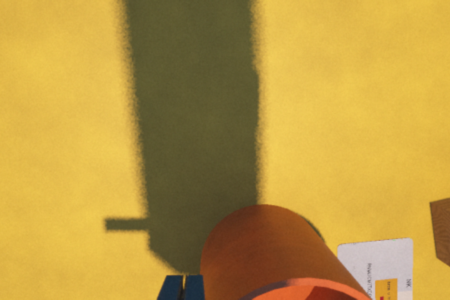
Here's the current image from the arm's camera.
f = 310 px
Out of the spot at (201, 168) and the card, the TCP is closer to the spot at (201, 168).
Laterally, the spot at (40, 257) lies away from the gripper tips by 0.105 metres left.
The approach-axis offset between the TCP and the spot at (40, 257) is 0.086 metres.
